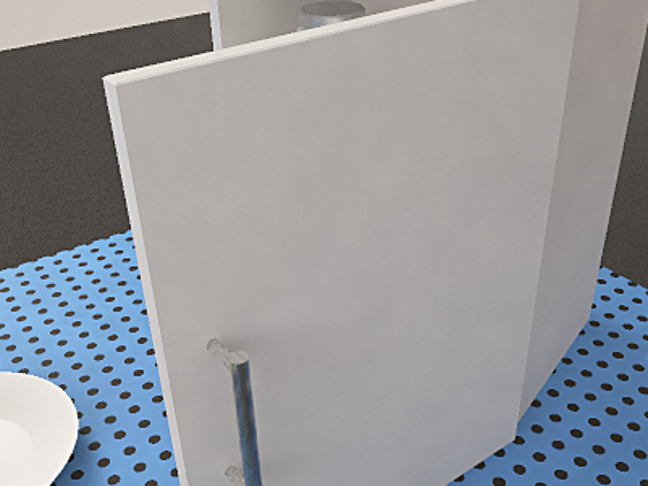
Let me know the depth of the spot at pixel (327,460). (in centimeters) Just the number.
53.1
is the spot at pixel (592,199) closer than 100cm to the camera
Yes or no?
Yes
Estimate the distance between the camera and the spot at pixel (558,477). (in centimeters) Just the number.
66.1
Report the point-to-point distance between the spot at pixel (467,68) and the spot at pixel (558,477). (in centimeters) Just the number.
39.4
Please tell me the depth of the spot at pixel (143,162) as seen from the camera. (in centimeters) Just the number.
34.8
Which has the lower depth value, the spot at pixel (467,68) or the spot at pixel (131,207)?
spot at pixel (131,207)
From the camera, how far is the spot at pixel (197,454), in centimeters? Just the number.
44.9
